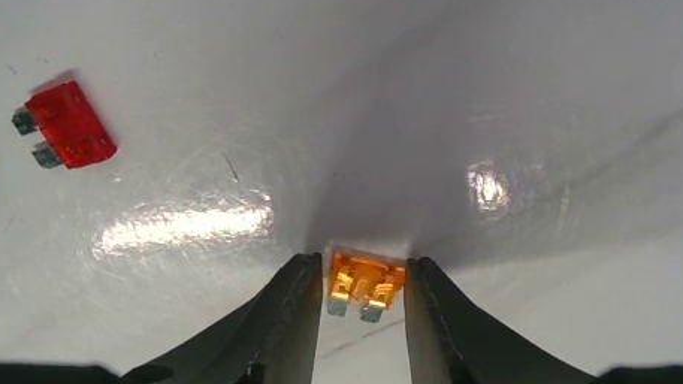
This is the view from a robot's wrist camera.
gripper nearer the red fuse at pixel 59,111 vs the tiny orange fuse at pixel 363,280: The tiny orange fuse
